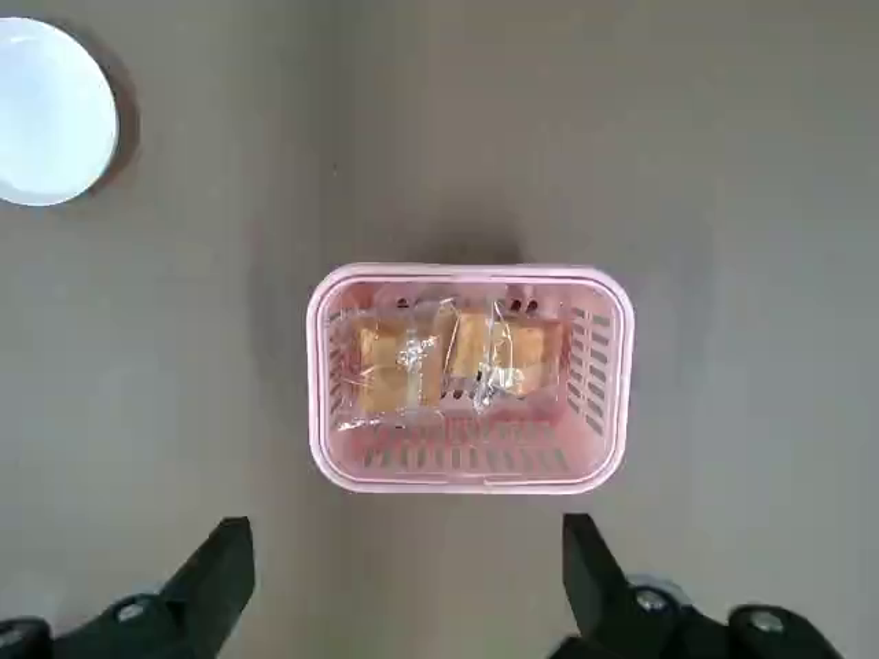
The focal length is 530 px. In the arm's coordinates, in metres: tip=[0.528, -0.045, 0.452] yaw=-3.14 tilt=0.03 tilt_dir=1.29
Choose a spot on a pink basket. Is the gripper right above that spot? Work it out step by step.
Pink basket: at (470, 486)
Going straight down, the gripper lands at: (435, 342)
Error right in the image ≈ 0.030 m
Error up in the image ≈ -0.120 m
Image right, in the arm's axes = (cos(yaw), sin(yaw)) = (cos(-3.14), sin(-3.14)) = (-1.000, -0.002)
Image up, in the arm's axes = (-sin(yaw), cos(yaw)) = (0.002, -1.000)
Move = error right × image right + error up × image up = 0.030 × (-1.000, -0.002) + (-0.120) × (0.002, -1.000) = (-0.030, 0.120) m
Goal = tip + move = (0.528, -0.045) + (-0.030, 0.120) = (0.498, 0.075) m
Distance to move = √((-0.030)² + 0.120²) = 0.124 m
Lined up (within 0.02 m)? 0.124 ≥ 0.02, so no
